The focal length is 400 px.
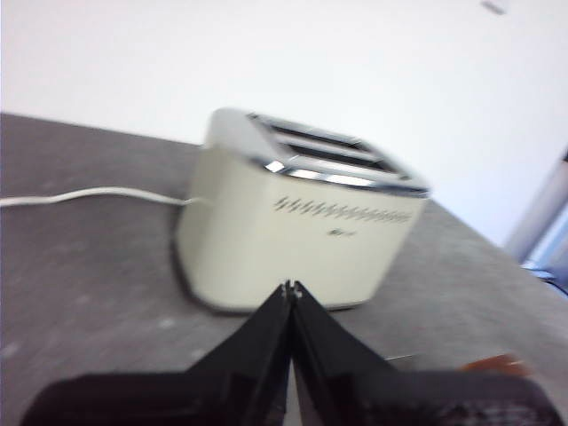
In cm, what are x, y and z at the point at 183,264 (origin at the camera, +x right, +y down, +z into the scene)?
(-11.6, 5.5, 43.6)

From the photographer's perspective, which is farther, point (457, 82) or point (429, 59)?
point (457, 82)

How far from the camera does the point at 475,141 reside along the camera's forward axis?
1.20 m

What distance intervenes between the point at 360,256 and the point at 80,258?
0.970ft

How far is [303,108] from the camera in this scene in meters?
0.89

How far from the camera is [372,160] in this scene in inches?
18.51

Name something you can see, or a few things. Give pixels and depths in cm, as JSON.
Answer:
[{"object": "toaster", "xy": [302, 226], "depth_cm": 37.8}]

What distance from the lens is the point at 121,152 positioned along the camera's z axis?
66.7cm

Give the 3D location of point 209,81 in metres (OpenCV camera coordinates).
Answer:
(-0.154, -0.253, 0.772)

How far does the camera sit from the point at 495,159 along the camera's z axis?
129.7cm

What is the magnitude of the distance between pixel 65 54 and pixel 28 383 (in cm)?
53.8

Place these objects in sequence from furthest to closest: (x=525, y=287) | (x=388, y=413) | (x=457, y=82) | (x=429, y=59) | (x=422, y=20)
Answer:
1. (x=457, y=82)
2. (x=429, y=59)
3. (x=422, y=20)
4. (x=525, y=287)
5. (x=388, y=413)

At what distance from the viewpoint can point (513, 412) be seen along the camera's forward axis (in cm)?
5.3

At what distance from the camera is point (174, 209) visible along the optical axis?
572 millimetres

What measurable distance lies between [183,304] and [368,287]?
216 millimetres

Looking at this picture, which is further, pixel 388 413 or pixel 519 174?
pixel 519 174

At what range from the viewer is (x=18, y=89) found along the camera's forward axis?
635mm

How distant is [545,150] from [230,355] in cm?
161.8
